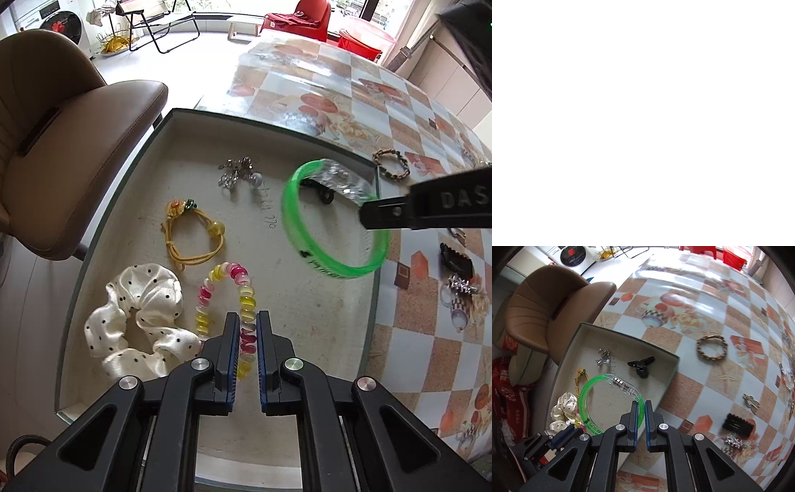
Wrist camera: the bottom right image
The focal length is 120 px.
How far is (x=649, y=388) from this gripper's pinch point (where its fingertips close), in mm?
61

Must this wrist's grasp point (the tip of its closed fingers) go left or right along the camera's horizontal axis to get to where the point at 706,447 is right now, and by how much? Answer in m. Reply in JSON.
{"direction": "right", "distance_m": 0.040}

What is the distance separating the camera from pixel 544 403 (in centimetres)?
105.5

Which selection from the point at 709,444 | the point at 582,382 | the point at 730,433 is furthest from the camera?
the point at 582,382

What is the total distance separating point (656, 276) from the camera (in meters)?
0.217

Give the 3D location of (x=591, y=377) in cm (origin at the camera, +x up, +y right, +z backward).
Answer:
(-0.4, -9.7, -21.7)

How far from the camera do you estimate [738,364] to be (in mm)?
154

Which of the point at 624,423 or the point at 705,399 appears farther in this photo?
the point at 705,399

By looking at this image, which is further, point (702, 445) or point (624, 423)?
point (624, 423)

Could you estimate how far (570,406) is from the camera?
205 mm

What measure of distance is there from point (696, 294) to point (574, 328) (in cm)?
48.2

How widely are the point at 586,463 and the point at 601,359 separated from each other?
188 millimetres

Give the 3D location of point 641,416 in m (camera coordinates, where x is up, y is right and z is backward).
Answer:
(-0.046, 0.001, -0.123)

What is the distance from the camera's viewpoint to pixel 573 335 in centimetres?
21.0

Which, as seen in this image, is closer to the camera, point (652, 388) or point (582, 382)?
point (652, 388)

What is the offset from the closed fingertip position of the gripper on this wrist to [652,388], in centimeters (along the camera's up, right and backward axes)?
(1.6, 1.8, -5.7)

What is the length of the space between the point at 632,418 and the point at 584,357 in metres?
0.194

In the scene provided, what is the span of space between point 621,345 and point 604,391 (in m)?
0.090

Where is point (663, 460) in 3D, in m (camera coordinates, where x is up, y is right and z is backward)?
(-0.153, 0.041, -0.167)

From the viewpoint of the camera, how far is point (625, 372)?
0.655 ft

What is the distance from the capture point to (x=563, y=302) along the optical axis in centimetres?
49.2

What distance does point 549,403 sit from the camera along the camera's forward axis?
0.685ft

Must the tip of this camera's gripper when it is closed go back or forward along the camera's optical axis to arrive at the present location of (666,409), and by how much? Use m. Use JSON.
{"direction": "forward", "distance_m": 0.051}

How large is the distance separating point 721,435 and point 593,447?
0.201m

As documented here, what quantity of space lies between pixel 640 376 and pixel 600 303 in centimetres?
43.9

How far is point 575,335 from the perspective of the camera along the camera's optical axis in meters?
0.211

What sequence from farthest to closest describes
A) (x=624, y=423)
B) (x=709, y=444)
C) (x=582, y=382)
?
(x=582, y=382), (x=624, y=423), (x=709, y=444)
